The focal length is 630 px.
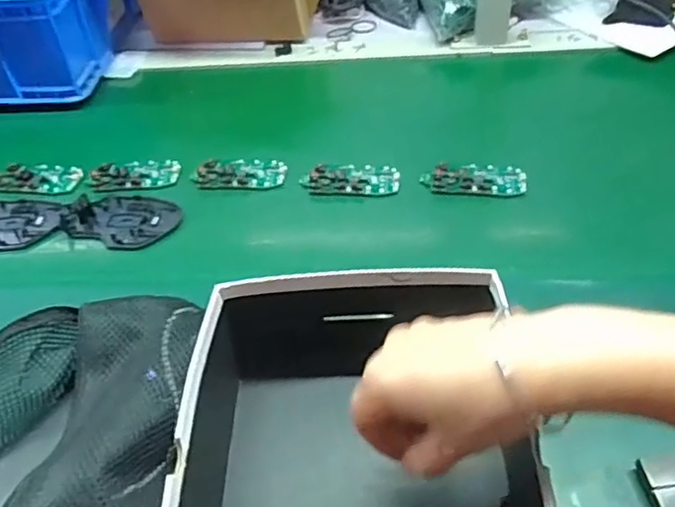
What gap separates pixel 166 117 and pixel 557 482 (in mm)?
781

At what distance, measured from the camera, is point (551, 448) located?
0.405 m

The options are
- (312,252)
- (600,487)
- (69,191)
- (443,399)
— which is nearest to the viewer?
(443,399)

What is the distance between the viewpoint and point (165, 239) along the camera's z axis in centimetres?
59.8

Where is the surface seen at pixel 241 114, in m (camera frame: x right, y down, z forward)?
(-0.151, -0.218, 0.985)

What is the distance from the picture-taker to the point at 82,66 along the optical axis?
776 mm

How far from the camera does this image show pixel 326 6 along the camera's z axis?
35.45 inches

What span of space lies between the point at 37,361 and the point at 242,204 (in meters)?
0.255

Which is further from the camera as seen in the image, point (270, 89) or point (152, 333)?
point (270, 89)

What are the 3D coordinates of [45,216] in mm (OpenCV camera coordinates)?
(-292, -37, 628)

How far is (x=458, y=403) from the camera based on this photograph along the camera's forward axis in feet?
0.939

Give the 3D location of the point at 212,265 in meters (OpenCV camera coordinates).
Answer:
(-0.113, 0.011, 0.572)

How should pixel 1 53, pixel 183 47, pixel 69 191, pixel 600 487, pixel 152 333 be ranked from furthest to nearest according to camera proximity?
1. pixel 183 47
2. pixel 1 53
3. pixel 69 191
4. pixel 152 333
5. pixel 600 487

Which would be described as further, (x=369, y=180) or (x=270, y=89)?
(x=270, y=89)

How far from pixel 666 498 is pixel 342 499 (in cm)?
19.6

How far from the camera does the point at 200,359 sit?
1.277 ft

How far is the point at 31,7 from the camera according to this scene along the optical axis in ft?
2.271

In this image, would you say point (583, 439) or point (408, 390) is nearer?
point (408, 390)

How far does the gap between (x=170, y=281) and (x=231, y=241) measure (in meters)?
0.069

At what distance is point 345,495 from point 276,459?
5.4cm

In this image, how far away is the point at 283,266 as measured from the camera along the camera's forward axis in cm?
57.4

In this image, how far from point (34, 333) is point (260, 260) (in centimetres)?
20.7

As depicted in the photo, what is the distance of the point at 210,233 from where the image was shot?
1.969 feet
